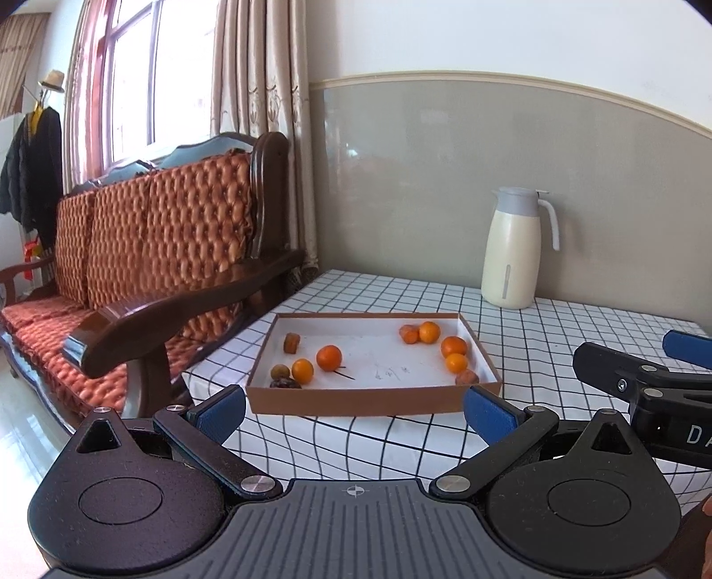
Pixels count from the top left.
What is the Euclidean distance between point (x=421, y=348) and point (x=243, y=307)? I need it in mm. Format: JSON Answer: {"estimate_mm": 504}
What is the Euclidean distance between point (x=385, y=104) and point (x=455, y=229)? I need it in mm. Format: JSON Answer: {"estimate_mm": 390}
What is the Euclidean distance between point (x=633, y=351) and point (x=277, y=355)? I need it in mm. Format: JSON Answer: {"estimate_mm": 715}
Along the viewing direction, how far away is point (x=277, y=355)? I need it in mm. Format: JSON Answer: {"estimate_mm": 539}
